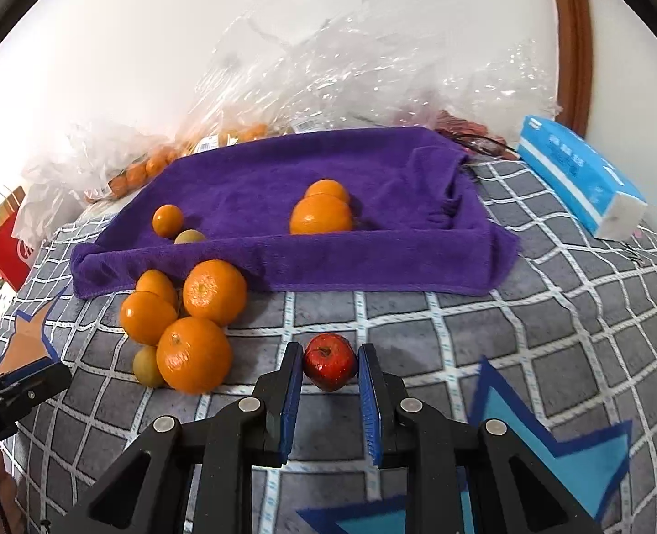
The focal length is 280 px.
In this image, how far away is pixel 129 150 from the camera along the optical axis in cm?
33.7

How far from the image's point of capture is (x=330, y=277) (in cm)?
16.5

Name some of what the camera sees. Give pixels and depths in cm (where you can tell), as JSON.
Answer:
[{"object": "grey checked mat", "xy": [553, 289], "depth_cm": 13.7}, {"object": "yellowish fruit", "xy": [189, 237]}, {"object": "small greenish fruit", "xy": [147, 366], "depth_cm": 12.5}, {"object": "red paper bag", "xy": [5, 251]}, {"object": "small red apple", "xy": [328, 367], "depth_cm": 10.1}, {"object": "blue tissue pack", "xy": [580, 183]}]

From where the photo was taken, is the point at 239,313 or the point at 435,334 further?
the point at 239,313

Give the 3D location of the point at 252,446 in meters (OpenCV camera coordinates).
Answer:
(-0.020, 0.046, 0.059)

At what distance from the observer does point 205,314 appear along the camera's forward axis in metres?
0.146

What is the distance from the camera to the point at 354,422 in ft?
0.367

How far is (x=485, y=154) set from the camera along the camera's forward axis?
0.281 meters

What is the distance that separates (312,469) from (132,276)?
0.638 feet

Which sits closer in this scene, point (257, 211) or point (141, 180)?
point (257, 211)

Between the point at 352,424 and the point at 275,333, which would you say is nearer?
the point at 352,424

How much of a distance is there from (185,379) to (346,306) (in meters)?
0.097

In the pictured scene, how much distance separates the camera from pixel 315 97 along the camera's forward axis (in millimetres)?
314

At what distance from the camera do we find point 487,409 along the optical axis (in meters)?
0.103

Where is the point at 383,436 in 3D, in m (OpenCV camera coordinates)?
(0.014, 0.044, 0.063)

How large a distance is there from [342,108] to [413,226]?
0.207 meters

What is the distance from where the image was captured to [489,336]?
128 millimetres

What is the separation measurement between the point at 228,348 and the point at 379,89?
1.021 ft
